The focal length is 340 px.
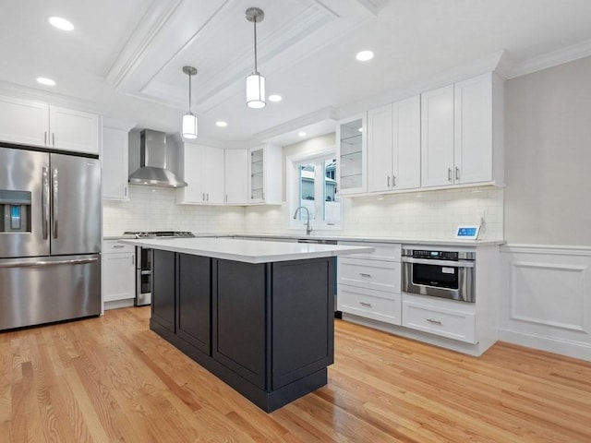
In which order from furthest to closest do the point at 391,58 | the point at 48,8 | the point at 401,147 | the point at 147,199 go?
the point at 147,199 > the point at 401,147 > the point at 391,58 > the point at 48,8

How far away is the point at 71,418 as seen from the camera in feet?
6.15

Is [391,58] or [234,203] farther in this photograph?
[234,203]

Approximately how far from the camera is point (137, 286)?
14.9 feet

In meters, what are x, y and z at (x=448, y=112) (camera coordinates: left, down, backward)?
(-1.45, -1.04, -3.20)

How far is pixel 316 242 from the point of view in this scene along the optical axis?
13.3 feet

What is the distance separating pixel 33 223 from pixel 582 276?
17.1 ft

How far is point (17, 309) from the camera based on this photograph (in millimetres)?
3496

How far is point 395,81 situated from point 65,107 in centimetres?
367

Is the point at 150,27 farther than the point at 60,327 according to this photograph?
No

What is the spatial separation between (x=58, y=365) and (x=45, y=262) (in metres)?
1.52

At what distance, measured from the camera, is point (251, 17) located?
234cm

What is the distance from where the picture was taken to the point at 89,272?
3955 mm

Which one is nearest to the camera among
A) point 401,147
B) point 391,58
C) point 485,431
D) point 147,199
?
point 485,431

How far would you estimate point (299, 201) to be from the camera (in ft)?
17.8

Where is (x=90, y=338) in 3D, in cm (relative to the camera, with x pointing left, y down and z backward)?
(197, 113, -325)

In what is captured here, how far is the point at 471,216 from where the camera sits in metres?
3.35

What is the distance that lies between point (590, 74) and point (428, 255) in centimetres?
194

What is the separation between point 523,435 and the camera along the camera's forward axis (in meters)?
1.72

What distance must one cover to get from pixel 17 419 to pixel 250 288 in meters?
1.46

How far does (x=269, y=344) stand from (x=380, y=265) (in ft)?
5.90

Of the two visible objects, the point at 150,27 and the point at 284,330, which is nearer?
the point at 284,330

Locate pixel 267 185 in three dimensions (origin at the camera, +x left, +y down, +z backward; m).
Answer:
(0.45, -0.59, -5.40)
